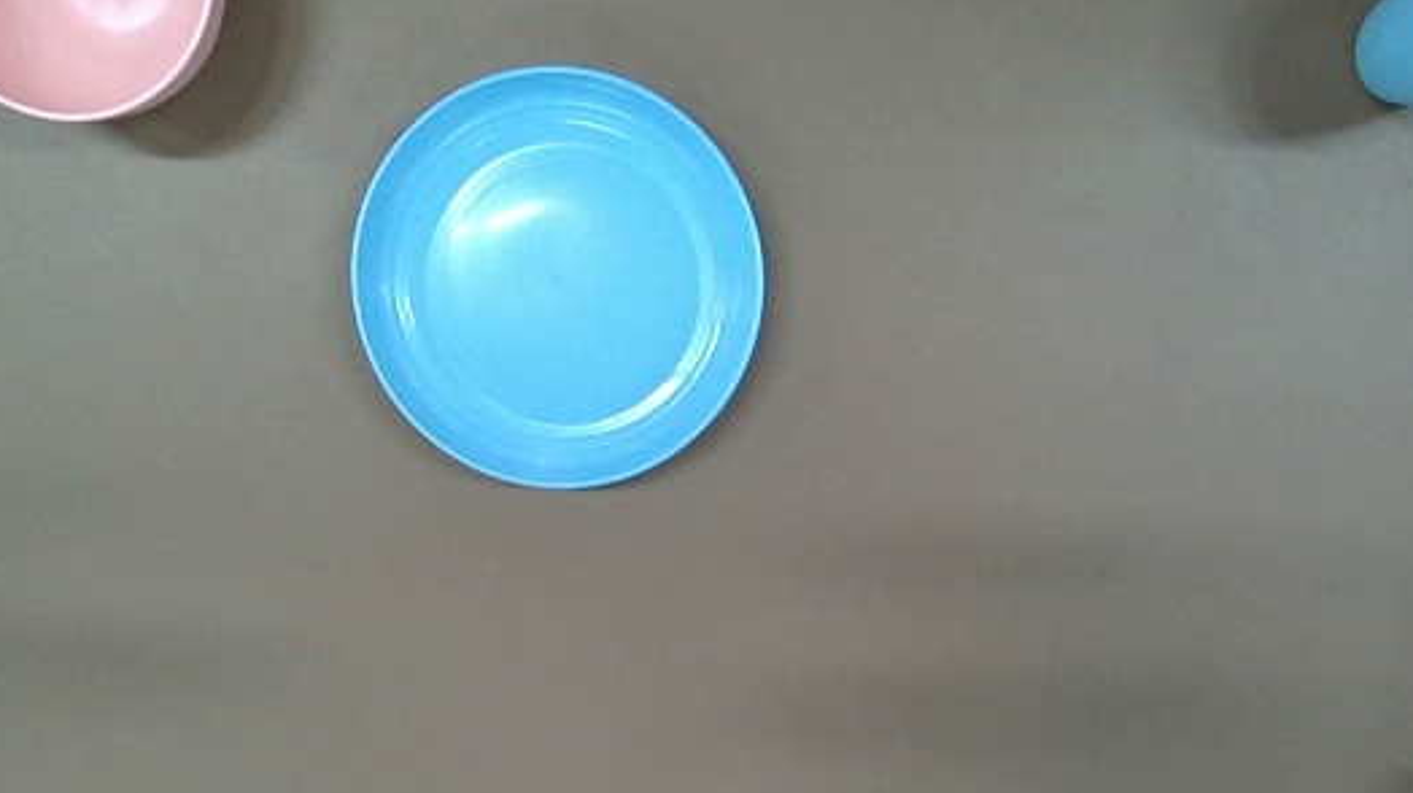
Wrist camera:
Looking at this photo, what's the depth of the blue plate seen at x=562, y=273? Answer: I'd estimate 52.3 cm.
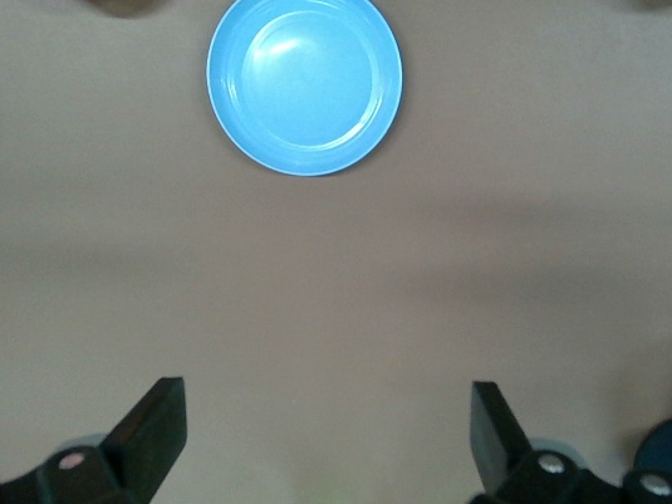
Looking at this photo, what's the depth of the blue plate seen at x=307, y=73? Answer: I'd estimate 51.4 cm.
